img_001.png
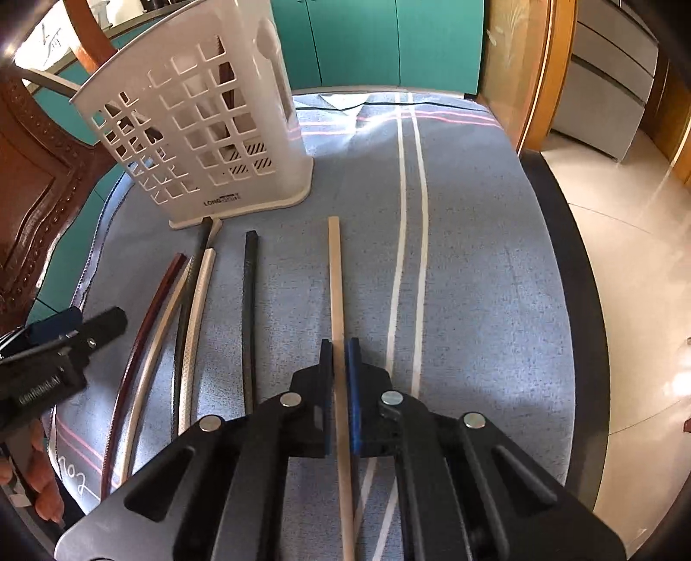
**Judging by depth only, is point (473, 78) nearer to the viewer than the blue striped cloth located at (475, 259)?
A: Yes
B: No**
B

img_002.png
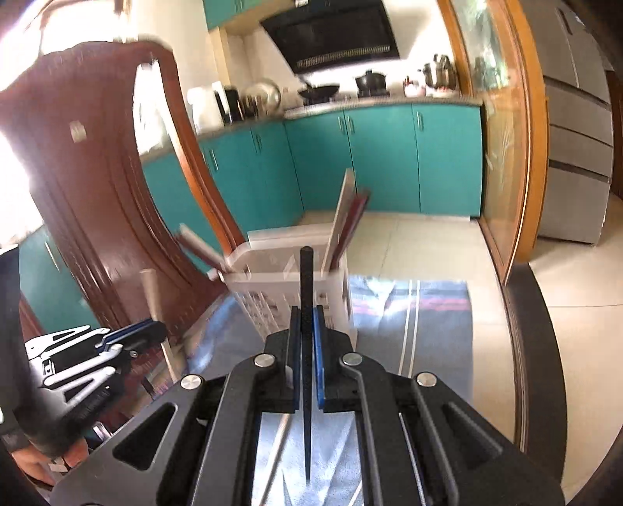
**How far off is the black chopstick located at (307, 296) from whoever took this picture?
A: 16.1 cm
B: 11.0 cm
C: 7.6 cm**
B

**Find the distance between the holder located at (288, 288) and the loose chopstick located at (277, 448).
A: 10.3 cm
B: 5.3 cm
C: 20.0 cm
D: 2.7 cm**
C

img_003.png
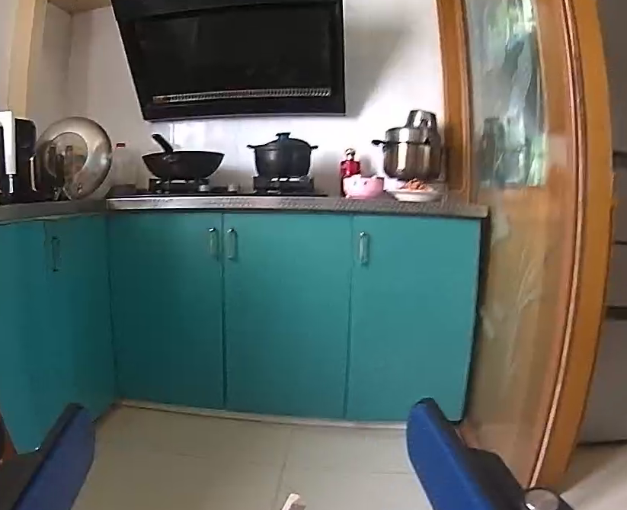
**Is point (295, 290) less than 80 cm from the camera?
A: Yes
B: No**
B

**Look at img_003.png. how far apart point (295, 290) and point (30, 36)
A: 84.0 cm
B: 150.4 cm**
B

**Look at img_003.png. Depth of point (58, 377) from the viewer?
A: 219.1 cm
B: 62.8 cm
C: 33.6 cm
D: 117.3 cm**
D

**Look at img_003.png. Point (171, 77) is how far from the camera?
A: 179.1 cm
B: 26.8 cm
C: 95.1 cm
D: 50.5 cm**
A

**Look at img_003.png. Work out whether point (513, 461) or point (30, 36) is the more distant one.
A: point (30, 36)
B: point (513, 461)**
A

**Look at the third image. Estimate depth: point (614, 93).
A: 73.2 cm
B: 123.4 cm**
B

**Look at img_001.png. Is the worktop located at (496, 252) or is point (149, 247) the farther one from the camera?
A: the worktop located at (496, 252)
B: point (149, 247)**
B

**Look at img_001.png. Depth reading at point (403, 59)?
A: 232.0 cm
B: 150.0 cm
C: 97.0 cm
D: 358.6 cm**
C

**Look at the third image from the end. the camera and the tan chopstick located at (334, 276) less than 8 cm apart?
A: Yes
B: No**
B

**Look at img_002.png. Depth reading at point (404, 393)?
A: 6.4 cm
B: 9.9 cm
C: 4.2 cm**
A

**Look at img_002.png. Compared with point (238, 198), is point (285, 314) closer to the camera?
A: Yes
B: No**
A

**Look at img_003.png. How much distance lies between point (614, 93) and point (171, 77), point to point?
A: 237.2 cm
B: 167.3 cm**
B

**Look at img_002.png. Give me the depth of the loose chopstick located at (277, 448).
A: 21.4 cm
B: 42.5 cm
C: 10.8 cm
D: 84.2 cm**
A

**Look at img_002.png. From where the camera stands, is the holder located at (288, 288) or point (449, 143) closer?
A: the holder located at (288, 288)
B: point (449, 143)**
A

